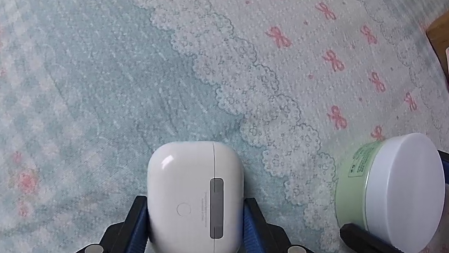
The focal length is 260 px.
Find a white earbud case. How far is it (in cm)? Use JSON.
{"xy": [195, 180], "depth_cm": 10.5}
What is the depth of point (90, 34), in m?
0.135
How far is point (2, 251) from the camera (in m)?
0.114
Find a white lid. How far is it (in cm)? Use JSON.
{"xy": [405, 189], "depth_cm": 9.8}
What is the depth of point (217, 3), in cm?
14.3
